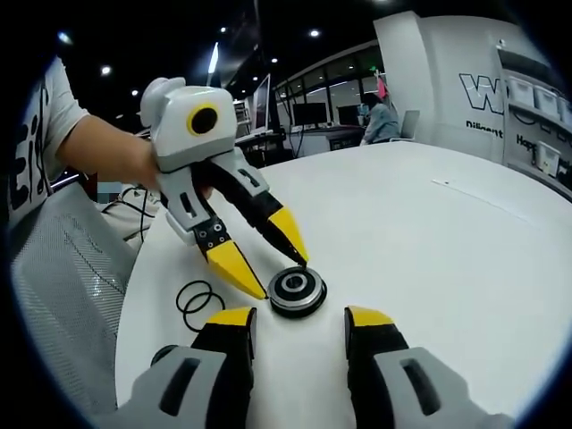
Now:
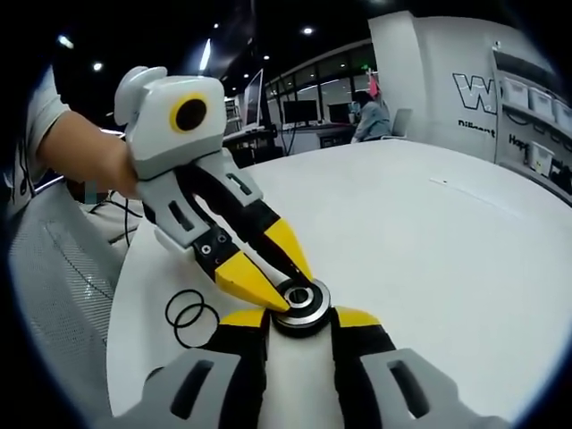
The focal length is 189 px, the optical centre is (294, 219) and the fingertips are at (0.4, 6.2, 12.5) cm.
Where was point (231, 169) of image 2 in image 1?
[242, 165]
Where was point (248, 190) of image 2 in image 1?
[256, 183]
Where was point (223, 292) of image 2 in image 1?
[224, 281]
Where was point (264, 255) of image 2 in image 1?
[268, 238]
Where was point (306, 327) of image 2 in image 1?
[299, 309]
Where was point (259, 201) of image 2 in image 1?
[266, 192]
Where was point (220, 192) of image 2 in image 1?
[232, 184]
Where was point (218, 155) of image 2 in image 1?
[230, 154]
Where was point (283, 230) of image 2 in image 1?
[285, 217]
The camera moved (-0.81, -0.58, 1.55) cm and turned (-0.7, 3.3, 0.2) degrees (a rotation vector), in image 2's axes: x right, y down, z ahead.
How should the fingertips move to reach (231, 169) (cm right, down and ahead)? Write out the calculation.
Same point in image 1: (242, 165)
Lens distortion: small
With the camera's turn undone = (242, 165) rotated by (0.7, -3.3, -0.2) degrees = (230, 162)
Parallax in y = 162 - 169 = -7 px, too small to triangulate
Estimated depth: about 13.7 cm
Right of the camera: about -4.9 cm
Down from the camera: about -3.9 cm
Offset = (right, down, depth) - fingertips = (-4.9, -3.9, 13.7) - (0.4, 6.2, 12.5) = (-5.3, -10.1, 1.2) cm
Would closing now pinch that exact spot? no
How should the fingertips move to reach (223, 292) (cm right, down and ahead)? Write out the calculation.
Same point in image 1: (224, 281)
Lens distortion: too large to triangulate
Estimated depth: about 15.1 cm
Right of the camera: about -6.3 cm
Down from the camera: about 6.5 cm
Offset = (right, down, depth) - fingertips = (-6.3, 6.5, 15.1) - (0.4, 6.2, 12.5) = (-6.7, 0.3, 2.6) cm
Would closing now pinch that exact spot? no
